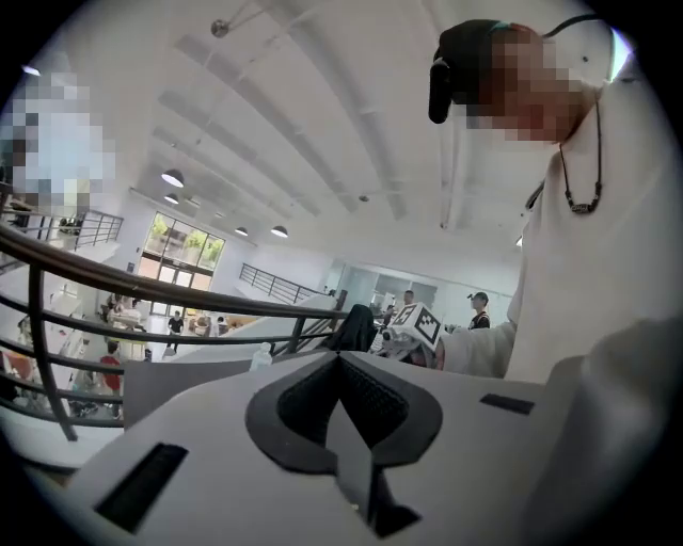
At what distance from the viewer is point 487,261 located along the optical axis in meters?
2.356

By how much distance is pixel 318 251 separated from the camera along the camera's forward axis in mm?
4322

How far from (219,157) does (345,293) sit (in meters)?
4.333

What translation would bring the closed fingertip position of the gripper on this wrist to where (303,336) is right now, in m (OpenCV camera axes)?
(-0.258, 0.385, 0.963)

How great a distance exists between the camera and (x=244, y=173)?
3229mm

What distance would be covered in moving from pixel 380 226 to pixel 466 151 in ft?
7.795

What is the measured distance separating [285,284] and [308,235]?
1.579m

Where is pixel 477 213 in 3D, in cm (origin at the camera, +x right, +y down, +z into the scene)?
(231.0, -101.1, 212.8)

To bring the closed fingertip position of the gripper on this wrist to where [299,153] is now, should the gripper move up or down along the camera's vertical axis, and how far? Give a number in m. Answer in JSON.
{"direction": "up", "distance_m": 2.062}

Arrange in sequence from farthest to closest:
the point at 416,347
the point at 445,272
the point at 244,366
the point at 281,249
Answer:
1. the point at 281,249
2. the point at 445,272
3. the point at 244,366
4. the point at 416,347

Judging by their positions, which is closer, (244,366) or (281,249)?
(244,366)

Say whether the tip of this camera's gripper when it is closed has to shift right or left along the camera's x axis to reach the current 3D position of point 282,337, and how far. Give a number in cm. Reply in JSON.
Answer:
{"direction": "left", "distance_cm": 35.9}

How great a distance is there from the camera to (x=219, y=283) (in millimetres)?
4777

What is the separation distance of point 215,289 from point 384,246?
5.498 metres

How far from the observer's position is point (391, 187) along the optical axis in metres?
2.553

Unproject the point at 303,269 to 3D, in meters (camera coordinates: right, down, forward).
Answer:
(-0.988, -0.131, 4.381)

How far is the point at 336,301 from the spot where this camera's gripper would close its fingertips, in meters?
3.430

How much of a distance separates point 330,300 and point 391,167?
104.49 inches

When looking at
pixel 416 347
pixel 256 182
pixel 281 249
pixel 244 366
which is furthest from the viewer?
pixel 281 249

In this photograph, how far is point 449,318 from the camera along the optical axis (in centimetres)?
265.3

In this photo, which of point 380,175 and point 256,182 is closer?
point 380,175

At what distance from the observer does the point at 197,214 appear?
4225 mm

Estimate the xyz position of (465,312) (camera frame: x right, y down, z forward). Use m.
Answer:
(2.325, 0.720, 2.491)

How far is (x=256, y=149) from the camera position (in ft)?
8.290

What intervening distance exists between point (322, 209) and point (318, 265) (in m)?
1.529

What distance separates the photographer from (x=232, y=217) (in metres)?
4.890

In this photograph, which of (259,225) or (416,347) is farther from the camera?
(259,225)
